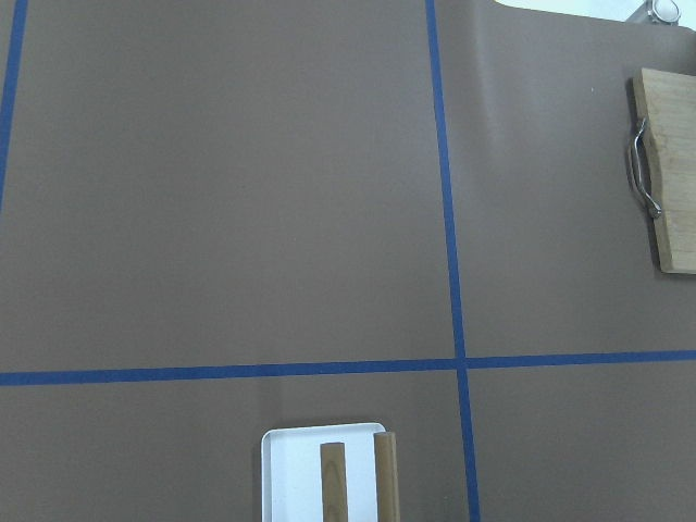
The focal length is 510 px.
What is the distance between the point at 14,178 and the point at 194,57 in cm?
19.3

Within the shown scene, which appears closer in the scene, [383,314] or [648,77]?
[383,314]

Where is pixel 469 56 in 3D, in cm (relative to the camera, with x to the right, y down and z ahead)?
(13.2, -22.7, 55.2)

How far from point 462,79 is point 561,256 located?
214 mm

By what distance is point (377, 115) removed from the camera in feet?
1.678

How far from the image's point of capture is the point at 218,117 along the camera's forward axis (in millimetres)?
475

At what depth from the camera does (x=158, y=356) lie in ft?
1.370

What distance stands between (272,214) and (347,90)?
0.154 metres

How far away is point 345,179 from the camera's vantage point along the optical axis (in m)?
0.488

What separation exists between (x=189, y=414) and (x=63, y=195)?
215mm

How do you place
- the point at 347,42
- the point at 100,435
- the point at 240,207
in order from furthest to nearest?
the point at 347,42 > the point at 240,207 > the point at 100,435

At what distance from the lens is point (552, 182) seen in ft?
1.765

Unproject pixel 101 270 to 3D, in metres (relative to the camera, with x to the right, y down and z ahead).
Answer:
(-0.206, 0.005, 0.423)

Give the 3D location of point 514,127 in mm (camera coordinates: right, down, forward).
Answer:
(179, -146, 544)

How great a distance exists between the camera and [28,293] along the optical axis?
16.04 inches

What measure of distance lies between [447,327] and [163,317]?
25.4 centimetres

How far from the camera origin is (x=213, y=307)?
17.15 inches

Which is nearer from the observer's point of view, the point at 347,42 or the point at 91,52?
the point at 91,52

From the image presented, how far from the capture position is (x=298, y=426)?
0.428m

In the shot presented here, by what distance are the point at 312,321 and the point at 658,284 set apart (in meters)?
0.373

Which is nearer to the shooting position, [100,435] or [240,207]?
[100,435]

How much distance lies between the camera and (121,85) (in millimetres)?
462

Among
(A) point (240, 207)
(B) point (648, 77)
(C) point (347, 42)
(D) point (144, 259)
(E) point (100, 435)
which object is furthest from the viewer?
(B) point (648, 77)
